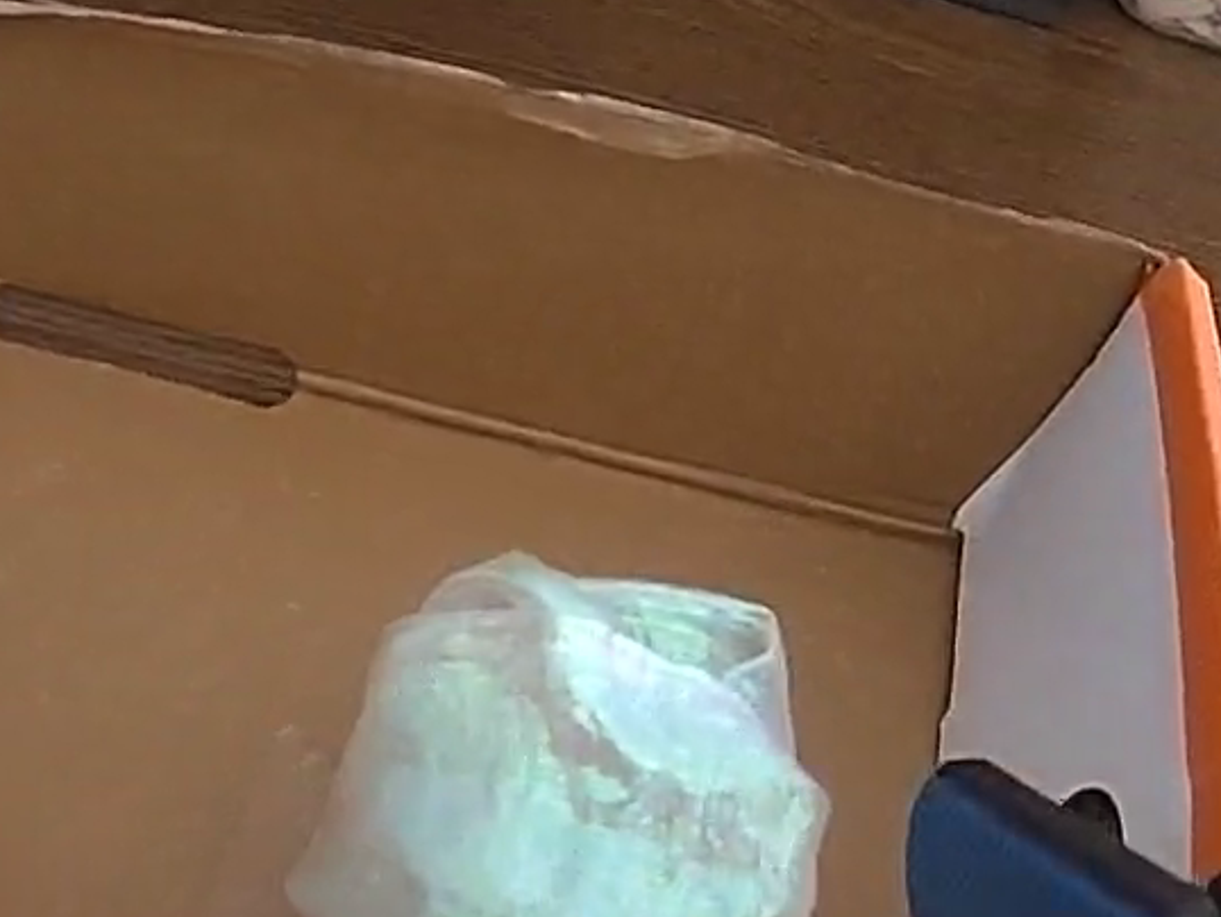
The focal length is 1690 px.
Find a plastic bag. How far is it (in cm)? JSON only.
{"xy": [568, 836], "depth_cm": 18.1}
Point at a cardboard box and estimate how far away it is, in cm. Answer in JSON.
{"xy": [191, 343], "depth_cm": 29.7}
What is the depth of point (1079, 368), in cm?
24.9
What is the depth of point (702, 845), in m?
0.179
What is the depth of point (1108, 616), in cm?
21.0
